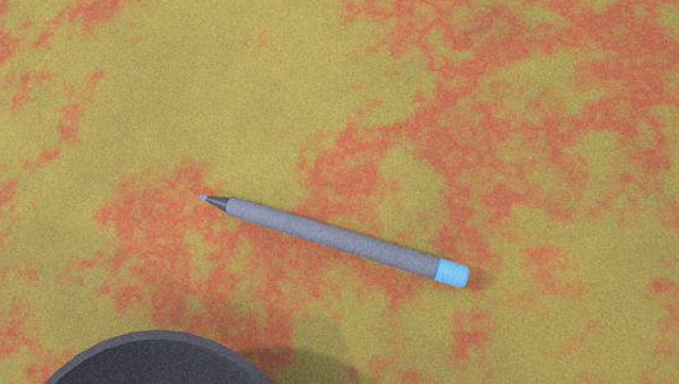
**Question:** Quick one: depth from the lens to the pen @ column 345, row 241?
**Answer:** Estimated at 14.9 cm.

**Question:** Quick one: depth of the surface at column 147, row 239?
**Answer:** Estimated at 16.1 cm.

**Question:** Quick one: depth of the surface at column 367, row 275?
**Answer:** Estimated at 15.2 cm.

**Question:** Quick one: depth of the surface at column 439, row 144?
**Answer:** Estimated at 16.6 cm.

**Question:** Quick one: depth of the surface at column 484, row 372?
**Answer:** Estimated at 14.1 cm.

